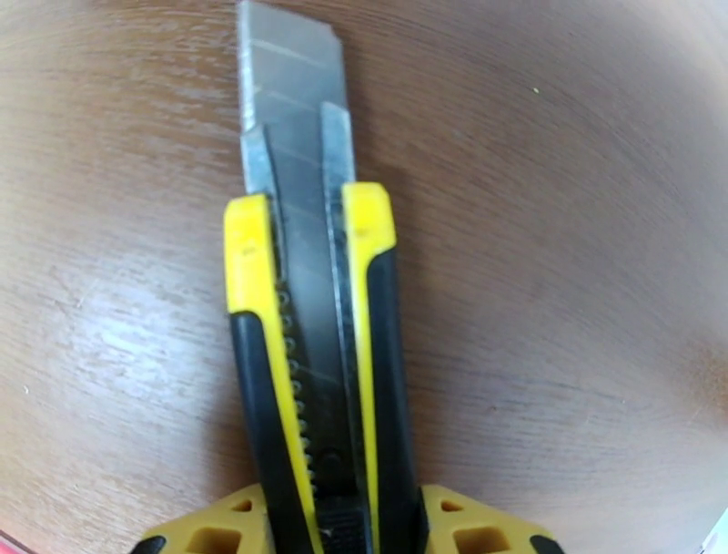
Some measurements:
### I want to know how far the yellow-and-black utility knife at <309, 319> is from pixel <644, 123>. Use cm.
It comes to 10.2 centimeters.

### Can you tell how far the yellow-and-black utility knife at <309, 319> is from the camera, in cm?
Depth: 6.5 centimeters.

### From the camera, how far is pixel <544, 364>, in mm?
84 millimeters.

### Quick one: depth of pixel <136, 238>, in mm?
It's roughly 67 millimeters from the lens.

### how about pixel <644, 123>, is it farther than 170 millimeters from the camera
nope

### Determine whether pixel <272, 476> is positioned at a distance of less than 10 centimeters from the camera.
yep

